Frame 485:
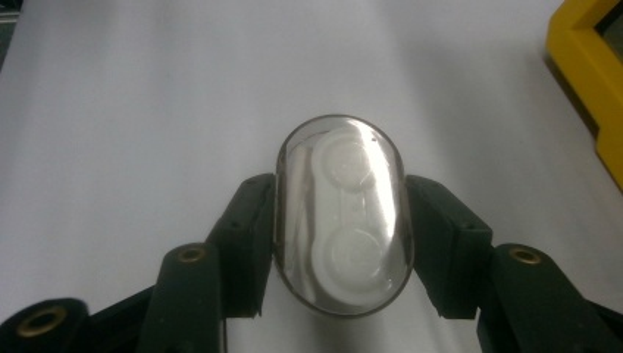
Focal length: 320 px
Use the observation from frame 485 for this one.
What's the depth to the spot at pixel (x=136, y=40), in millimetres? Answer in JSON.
{"estimate_mm": 174}
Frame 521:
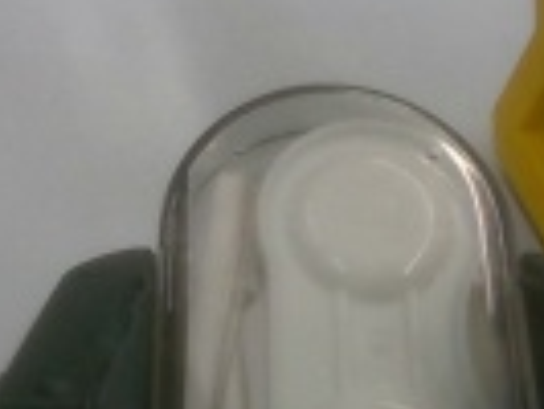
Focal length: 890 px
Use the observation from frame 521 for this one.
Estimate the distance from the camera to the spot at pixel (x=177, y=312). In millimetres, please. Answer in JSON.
{"estimate_mm": 88}
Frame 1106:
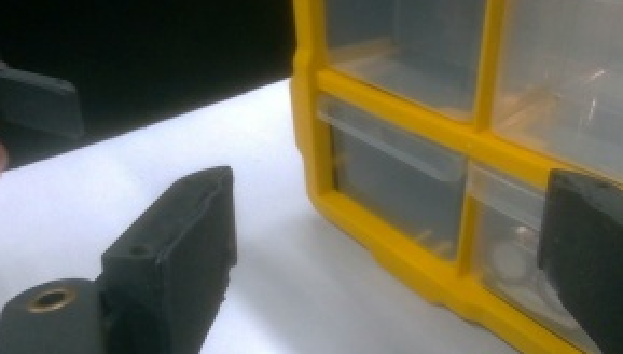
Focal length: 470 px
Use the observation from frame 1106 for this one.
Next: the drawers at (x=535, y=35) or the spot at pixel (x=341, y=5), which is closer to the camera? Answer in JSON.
{"estimate": "drawers at (x=535, y=35)"}
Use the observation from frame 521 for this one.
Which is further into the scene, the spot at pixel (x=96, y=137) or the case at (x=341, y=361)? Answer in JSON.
{"estimate": "spot at pixel (x=96, y=137)"}
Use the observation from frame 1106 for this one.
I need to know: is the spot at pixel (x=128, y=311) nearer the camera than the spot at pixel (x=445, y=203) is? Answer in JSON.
{"estimate": true}
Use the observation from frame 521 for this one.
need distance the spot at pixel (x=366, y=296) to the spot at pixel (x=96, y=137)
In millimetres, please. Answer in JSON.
{"estimate_mm": 206}
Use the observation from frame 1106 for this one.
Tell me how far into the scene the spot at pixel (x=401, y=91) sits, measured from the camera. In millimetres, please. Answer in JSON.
{"estimate_mm": 252}
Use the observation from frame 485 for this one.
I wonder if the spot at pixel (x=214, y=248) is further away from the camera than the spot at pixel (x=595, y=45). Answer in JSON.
{"estimate": false}
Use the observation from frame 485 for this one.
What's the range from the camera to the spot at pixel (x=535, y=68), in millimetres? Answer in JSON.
{"estimate_mm": 190}
